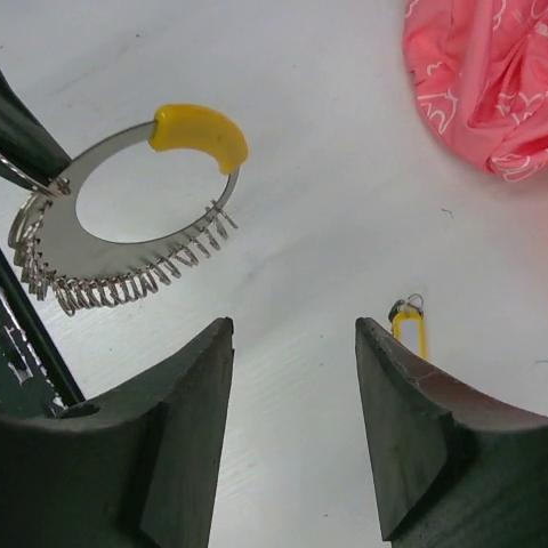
Check whether the yellow-tagged key seen at x=410, y=330 sits less than 27 cm away from the jaw tips.
yes
